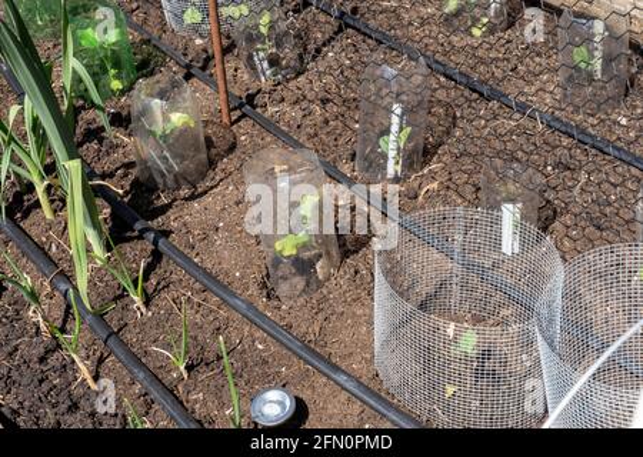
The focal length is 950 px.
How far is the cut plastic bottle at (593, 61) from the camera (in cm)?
350.2
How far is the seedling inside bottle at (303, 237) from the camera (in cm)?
290.2
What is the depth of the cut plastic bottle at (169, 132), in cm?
331.4
